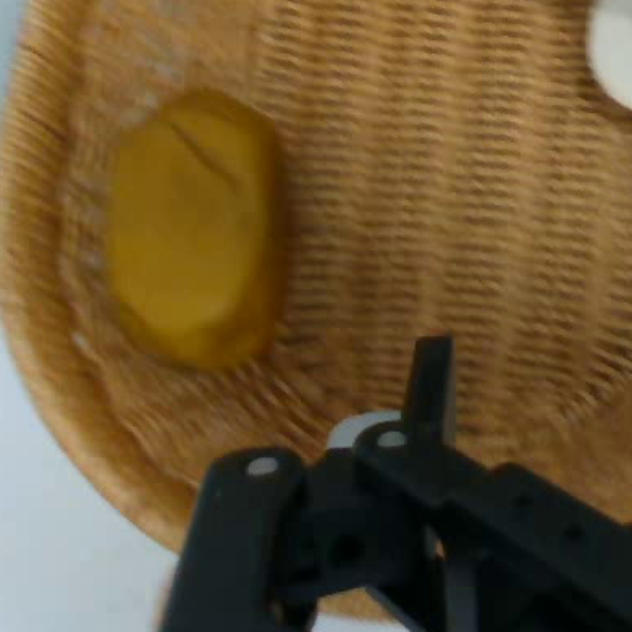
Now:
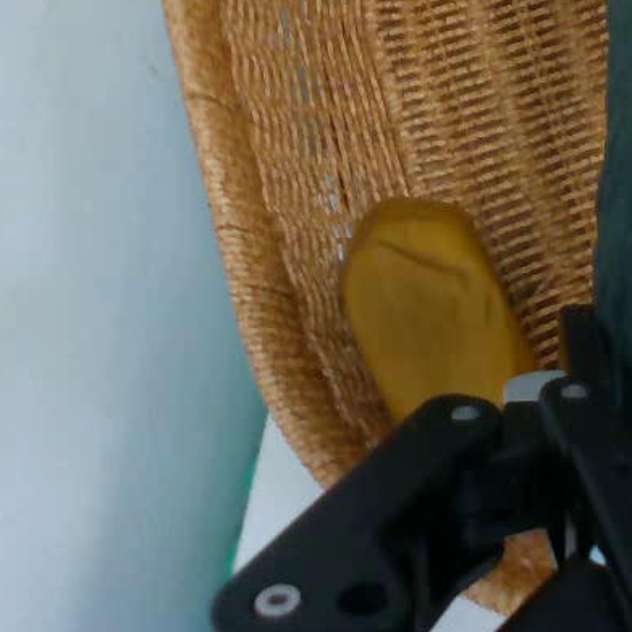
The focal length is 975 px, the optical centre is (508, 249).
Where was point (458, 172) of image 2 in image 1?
[299, 94]
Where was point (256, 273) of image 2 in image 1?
[36, 103]
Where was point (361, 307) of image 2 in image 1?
[125, 176]
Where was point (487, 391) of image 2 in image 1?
[207, 302]
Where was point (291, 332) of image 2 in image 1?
[47, 173]
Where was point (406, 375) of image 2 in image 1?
[139, 257]
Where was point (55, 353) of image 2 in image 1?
out of view
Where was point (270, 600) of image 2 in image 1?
on the gripper
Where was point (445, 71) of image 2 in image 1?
out of view
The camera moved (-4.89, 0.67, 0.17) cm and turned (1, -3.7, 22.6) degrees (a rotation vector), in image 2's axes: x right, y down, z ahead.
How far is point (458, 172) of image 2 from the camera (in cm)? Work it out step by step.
Same point in image 1: (299, 94)
Lens distortion: small
Without the rotation = (299, 94) rotated by (-1, 3.7, -22.6) degrees = (323, 191)
Parallax in x = 323 − 458 = -135 px
Pixels from centre = 323 − 508 = -185 px
Depth = (focal length × move right − pixels from centre × move ahead) ÷ parallax = (975 × (-4.89) − (-185) × 0.17) ÷ (-135) = (-4767.75 − (-31.45)) ÷ (-135) = -4736.3 ÷ (-135) = 35.1 cm
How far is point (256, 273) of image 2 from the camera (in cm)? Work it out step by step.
Same point in image 1: (36, 103)
Lens distortion: too large to triangulate
Depth ≈ 30.4 cm
